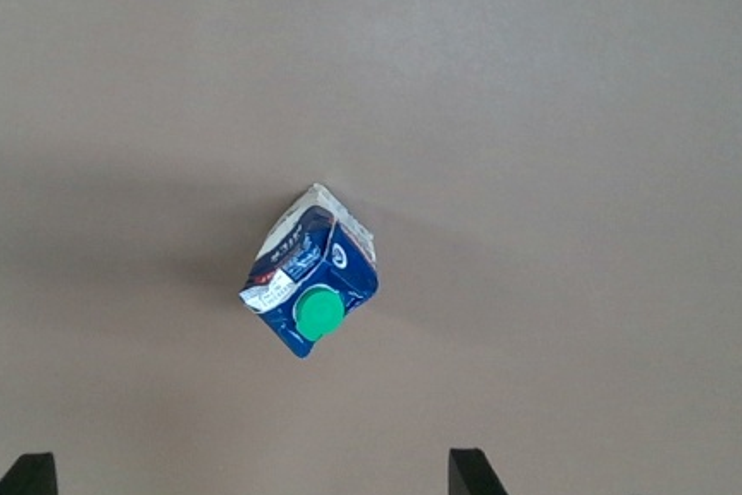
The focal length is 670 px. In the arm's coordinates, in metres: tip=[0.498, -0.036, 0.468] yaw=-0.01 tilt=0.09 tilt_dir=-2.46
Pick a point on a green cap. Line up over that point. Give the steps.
Green cap: at (317, 310)
Where the gripper would land: (308, 225)
Error right in the picture ≈ 0.007 m
Error up in the picture ≈ -0.047 m
Picture right, in the arm's axes = (cos(yaw), sin(yaw)) = (cos(-0.01), sin(-0.01)) = (1.000, -0.010)
Picture up, in the arm's axes = (-sin(yaw), cos(yaw)) = (0.010, 1.000)
Move = error right · picture right + error up · picture up = 0.007 · (1.000, -0.010) + (-0.047) · (0.010, 1.000) = (0.007, -0.047) m
Goal = tip + move = (0.498, -0.036) + (0.007, -0.047) = (0.505, -0.083) m
Length of the move = √(0.007² + (-0.047)²) = 0.048 m
Lined up already (within 0.02 m)? 0.048 ≥ 0.02, so no
